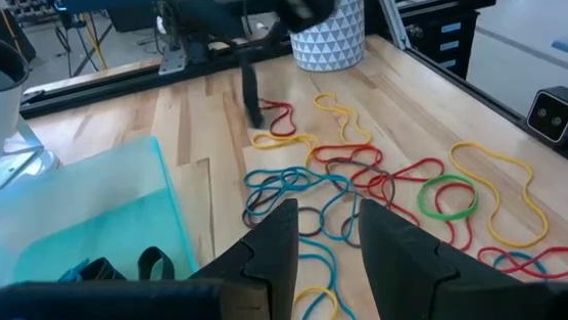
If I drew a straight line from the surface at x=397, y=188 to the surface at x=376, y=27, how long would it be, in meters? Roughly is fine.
roughly 0.45 meters

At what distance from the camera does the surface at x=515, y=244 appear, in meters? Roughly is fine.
Looks like 0.26 meters.

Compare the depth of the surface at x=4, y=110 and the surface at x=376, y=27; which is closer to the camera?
The closer one is the surface at x=4, y=110.

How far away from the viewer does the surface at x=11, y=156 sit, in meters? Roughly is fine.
0.49 meters or so.

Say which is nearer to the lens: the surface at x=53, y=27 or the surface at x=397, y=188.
The surface at x=397, y=188, by the look of it.

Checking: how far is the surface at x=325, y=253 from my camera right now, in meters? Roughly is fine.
The depth is 0.29 meters.

